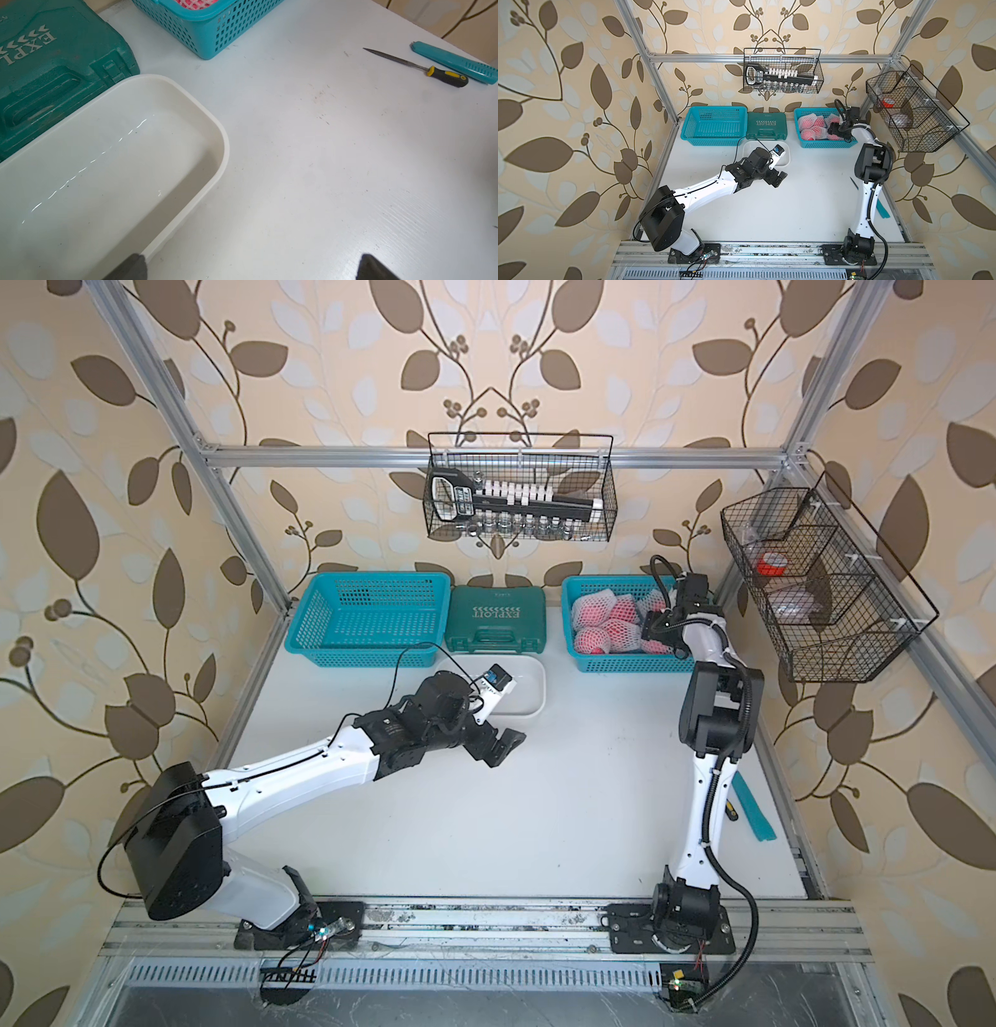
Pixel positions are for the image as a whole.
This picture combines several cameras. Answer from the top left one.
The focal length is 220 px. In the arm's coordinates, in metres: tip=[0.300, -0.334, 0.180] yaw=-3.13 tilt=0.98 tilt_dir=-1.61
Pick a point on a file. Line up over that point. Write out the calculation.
File: at (412, 66)
Where the gripper would land: (241, 267)
Offset right in the image ≈ 0.294 m
Offset up in the image ≈ 0.292 m
Image right, in the arm's axes = (cos(yaw), sin(yaw)) = (cos(-3.13), sin(-3.13)) = (-1.000, -0.012)
Image up, in the arm's axes = (-sin(yaw), cos(yaw)) = (0.012, -1.000)
Move = offset right × image right + offset up × image up = 0.294 × (-1.000, -0.012) + 0.292 × (0.012, -1.000) = (-0.290, -0.296) m
Goal = tip + move = (0.300, -0.334) + (-0.290, -0.296) = (0.010, -0.630) m
Distance to move = √((-0.290)² + (-0.296)²) = 0.414 m
Lined up before moving (within 0.02 m)? 0.414 ≥ 0.02, so no
